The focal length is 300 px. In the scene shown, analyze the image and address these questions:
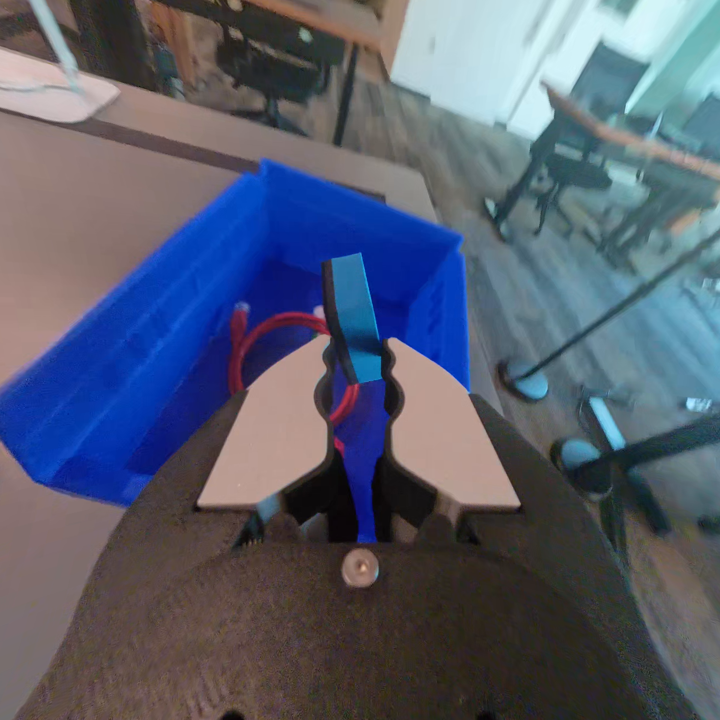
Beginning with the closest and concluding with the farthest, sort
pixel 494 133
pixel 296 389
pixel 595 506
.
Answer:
pixel 296 389, pixel 595 506, pixel 494 133

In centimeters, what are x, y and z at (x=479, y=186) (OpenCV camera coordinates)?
(105.0, -152.0, 264.7)

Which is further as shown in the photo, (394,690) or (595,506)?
(595,506)

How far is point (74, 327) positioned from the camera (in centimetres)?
14.7

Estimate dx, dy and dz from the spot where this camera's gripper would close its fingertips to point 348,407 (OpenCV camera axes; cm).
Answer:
(-1.0, 4.8, 10.9)

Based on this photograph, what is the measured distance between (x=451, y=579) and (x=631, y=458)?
5.151 ft

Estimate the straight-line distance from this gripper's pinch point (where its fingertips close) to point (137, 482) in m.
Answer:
0.140

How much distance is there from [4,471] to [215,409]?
122mm

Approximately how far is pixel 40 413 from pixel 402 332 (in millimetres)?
292

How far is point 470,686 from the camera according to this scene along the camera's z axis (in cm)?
3.9

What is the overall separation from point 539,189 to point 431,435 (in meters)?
3.297

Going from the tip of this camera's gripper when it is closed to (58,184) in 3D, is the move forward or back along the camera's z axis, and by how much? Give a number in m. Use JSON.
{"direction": "forward", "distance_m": 0.193}

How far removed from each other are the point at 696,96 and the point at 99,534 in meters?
6.060

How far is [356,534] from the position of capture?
212 millimetres

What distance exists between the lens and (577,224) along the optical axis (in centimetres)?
273.4

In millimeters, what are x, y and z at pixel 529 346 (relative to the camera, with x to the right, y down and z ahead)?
(876, -69, 1563)

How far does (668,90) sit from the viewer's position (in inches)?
137.91

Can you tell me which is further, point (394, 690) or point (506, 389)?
point (506, 389)

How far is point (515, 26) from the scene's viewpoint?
10.828ft

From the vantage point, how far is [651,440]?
1152 mm

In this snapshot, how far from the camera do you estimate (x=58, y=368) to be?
141 mm

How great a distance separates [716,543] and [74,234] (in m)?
2.079

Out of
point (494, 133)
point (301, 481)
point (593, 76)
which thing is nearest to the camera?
point (301, 481)

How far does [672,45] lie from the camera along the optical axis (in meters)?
3.506

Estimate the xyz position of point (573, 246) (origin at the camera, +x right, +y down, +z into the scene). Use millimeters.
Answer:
(1717, -916, 2432)

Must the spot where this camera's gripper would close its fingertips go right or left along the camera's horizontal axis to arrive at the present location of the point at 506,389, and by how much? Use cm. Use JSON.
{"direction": "right", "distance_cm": 66.7}

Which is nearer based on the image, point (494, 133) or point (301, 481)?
point (301, 481)
